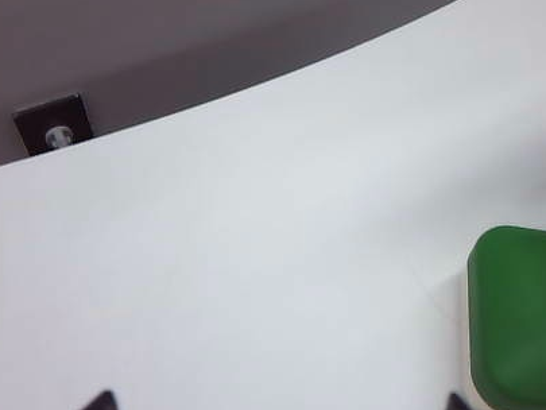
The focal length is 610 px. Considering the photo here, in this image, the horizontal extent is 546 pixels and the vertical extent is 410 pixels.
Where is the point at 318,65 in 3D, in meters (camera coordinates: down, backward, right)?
(-0.114, -0.492, 0.037)

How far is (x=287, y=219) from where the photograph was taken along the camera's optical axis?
406 millimetres

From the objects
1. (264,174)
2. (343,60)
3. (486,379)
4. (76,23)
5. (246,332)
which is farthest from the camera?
(76,23)

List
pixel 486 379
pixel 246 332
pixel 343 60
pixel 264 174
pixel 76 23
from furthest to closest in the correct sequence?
1. pixel 76 23
2. pixel 343 60
3. pixel 264 174
4. pixel 246 332
5. pixel 486 379

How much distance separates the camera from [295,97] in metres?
0.47

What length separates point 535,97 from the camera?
47.2cm

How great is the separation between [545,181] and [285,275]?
0.20m

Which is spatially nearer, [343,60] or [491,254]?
[491,254]

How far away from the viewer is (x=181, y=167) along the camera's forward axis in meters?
0.43

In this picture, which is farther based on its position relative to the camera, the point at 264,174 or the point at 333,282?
the point at 264,174

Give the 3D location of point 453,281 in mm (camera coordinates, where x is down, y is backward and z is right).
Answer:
(48, -378, 113)

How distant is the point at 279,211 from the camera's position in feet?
1.35

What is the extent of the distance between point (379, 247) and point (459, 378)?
0.09 m

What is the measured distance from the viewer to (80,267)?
1.273ft

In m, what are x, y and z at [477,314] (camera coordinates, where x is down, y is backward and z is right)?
(0.058, -0.318, 0.108)

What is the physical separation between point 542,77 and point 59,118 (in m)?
0.64

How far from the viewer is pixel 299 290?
1.235ft

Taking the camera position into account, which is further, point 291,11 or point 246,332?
point 291,11

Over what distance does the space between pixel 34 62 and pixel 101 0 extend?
11.5cm

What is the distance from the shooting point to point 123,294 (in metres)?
0.38

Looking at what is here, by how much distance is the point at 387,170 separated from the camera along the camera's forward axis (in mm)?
429

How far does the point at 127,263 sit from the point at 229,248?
6.2 cm

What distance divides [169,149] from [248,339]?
0.505ft
